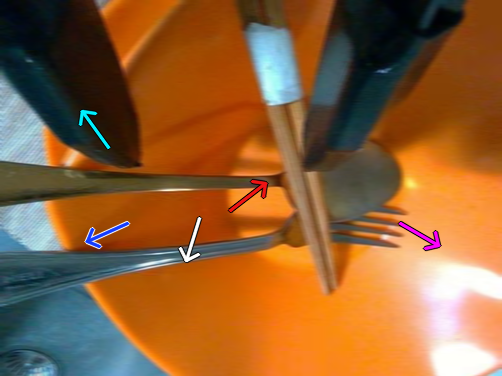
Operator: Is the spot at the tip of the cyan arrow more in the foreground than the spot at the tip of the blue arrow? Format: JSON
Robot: {"value": true}
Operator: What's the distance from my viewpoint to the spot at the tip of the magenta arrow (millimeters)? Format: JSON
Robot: {"value_mm": 154}
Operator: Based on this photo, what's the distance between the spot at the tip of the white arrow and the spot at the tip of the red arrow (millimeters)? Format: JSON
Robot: {"value_mm": 46}
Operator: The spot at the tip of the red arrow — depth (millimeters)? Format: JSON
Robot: {"value_mm": 139}
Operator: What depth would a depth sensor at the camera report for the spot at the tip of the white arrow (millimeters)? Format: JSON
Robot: {"value_mm": 129}
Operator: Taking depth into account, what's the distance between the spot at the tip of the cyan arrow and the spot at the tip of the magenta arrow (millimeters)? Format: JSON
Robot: {"value_mm": 160}
